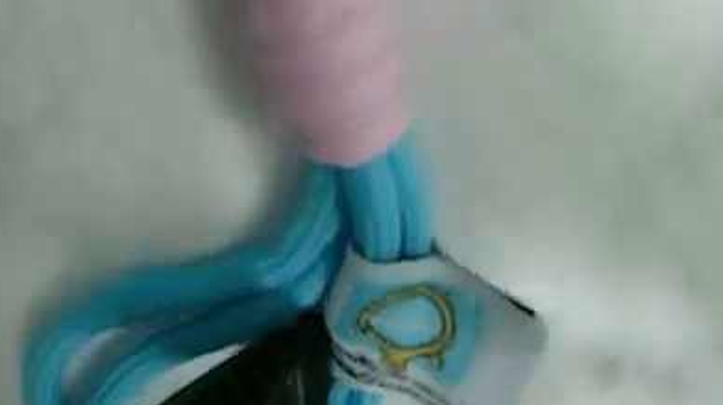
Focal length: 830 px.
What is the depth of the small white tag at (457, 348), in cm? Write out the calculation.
Physical size ~ 3.6 cm
Endpoints: (331, 292), (527, 379)
Size in the image = sqrt((527 - 331)**2 + (379 - 292)**2) = 214 px
Depth = focal length * physical size / size in the image = 830 * 3.6 / 214 = 14.0 cm
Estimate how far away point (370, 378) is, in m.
0.141
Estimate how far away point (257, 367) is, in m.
0.122
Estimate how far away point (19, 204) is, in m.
0.146
